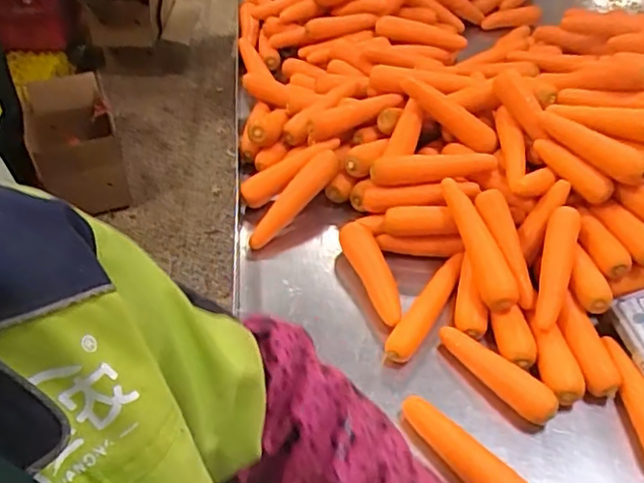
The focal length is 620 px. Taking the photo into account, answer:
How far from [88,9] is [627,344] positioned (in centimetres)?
230.9

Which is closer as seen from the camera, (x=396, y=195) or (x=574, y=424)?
(x=574, y=424)

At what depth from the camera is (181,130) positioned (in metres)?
2.407

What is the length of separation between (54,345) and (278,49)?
1069 millimetres

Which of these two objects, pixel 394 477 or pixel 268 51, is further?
pixel 268 51

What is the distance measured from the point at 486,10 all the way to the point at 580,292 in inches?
32.66

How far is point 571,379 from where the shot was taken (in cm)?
67.1

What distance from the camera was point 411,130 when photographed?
92.3 cm

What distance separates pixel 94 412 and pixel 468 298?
1.971 ft

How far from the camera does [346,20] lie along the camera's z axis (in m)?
1.128

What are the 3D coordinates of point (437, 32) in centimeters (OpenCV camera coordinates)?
(21.6, -38.9, 114.4)

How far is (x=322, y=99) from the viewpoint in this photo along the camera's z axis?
3.227ft

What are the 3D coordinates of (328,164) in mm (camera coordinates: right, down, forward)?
(10, -113, 917)

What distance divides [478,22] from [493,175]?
2.098 ft

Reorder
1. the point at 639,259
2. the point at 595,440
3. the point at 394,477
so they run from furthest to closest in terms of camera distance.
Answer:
the point at 639,259, the point at 595,440, the point at 394,477

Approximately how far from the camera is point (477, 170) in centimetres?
85.3

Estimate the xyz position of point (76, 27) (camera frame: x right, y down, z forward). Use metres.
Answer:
(-0.955, -0.835, 2.467)

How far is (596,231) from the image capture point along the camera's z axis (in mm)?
789

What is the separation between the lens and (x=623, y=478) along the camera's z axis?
63.8cm

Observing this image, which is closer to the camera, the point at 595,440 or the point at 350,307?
the point at 595,440

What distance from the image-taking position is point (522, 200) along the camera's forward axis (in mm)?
827

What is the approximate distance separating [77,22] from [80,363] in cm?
253.7

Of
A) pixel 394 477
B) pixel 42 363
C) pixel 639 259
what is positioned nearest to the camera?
pixel 42 363
